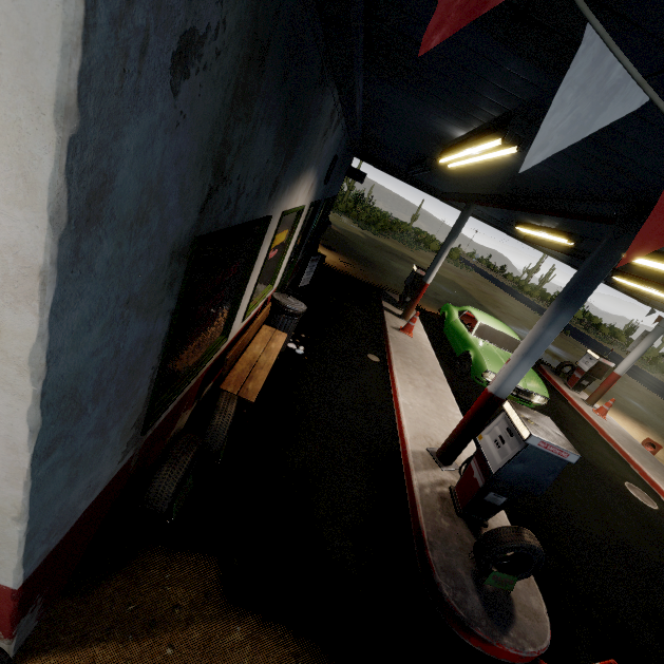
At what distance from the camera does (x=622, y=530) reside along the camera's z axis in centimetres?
614

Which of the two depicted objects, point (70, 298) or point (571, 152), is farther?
point (571, 152)

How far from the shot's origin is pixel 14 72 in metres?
0.80

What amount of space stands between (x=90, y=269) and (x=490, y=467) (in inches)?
170

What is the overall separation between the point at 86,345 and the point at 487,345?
9603 mm

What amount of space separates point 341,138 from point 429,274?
506 cm

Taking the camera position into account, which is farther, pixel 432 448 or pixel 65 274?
pixel 432 448

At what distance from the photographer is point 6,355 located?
3.71 ft

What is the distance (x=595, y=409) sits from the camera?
38.4ft

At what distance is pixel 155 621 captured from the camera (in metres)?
2.46

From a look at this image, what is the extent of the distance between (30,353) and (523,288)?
66.9 meters

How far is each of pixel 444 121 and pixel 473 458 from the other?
14.5 feet

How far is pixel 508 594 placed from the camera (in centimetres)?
365

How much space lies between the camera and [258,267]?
4.10m

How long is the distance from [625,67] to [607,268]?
3648 mm

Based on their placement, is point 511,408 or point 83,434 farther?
point 511,408

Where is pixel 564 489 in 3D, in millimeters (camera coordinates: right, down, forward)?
(4450, 3011, 6506)

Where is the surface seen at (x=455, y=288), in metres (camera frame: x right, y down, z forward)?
(9.18, -3.24, 25.18)

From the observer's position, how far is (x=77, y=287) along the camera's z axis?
115 centimetres

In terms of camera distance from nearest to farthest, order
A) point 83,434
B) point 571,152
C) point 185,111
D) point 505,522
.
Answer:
1. point 185,111
2. point 83,434
3. point 571,152
4. point 505,522

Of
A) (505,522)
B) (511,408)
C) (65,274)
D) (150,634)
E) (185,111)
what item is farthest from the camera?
(505,522)

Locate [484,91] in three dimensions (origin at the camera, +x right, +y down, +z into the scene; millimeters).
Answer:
(1335, -2117, 2971)

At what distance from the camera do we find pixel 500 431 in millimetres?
4197
